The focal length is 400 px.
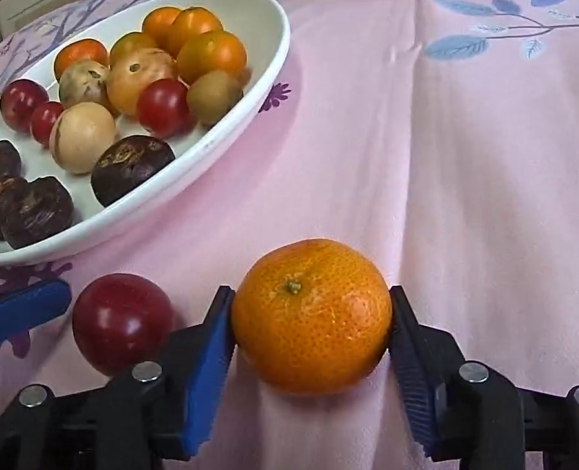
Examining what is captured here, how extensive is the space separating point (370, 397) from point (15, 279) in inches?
7.38

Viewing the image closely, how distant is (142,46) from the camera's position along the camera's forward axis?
0.22 m

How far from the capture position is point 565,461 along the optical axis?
0.06 meters

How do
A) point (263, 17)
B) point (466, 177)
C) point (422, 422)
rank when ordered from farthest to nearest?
1. point (263, 17)
2. point (466, 177)
3. point (422, 422)

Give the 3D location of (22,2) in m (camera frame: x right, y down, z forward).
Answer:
(-0.930, -0.752, 0.952)

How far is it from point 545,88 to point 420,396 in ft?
0.54

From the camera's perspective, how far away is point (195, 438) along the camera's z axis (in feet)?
0.23

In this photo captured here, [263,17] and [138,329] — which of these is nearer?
[138,329]

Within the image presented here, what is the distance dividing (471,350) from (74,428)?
11.0 centimetres

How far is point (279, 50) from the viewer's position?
176 mm

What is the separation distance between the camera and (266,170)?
182 mm

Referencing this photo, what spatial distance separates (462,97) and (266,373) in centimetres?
15.3

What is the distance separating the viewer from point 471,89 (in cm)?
17.3

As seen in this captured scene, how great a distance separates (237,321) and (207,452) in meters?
0.05

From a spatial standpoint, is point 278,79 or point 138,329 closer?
point 138,329

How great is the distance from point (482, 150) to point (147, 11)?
288 mm

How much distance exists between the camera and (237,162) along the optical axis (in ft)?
0.62

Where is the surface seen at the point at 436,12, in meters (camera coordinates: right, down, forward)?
(0.099, -0.150, 0.226)

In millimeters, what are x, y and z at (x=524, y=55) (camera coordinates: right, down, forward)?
(130, -98, 177)

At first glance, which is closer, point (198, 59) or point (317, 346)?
point (317, 346)

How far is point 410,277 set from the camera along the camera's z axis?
5.26 inches

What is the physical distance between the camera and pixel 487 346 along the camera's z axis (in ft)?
0.36

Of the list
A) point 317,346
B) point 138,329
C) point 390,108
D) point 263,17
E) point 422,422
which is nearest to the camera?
point 422,422
